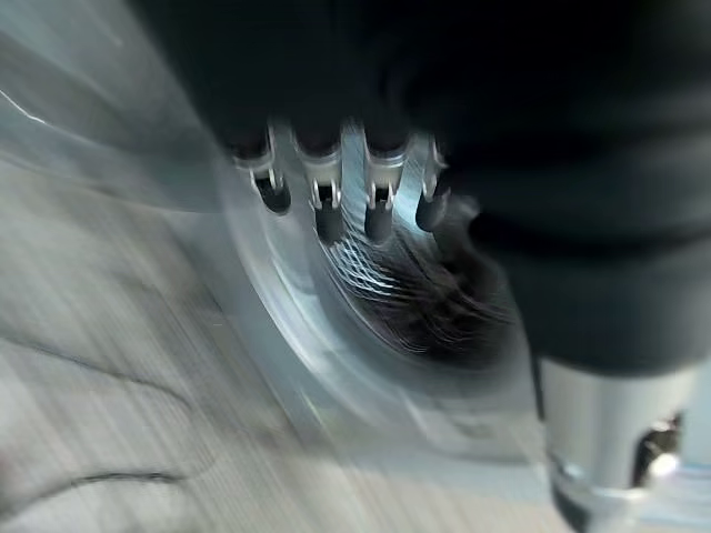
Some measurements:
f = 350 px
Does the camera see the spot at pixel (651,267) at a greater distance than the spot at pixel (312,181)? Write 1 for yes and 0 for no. 0
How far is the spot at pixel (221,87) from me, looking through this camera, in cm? Roughly 7.6 cm.
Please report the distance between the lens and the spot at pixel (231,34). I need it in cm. 6.2 cm.
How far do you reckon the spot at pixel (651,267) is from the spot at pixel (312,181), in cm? approx 12.4 cm
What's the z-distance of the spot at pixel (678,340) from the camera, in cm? Around 6.0 cm.
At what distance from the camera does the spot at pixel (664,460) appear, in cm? The camera is 7.9 cm from the spot at pixel (664,460).
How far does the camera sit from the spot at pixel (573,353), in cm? I'd estimate 7.2 cm.
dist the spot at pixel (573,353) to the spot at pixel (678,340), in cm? Looks like 1.7 cm.
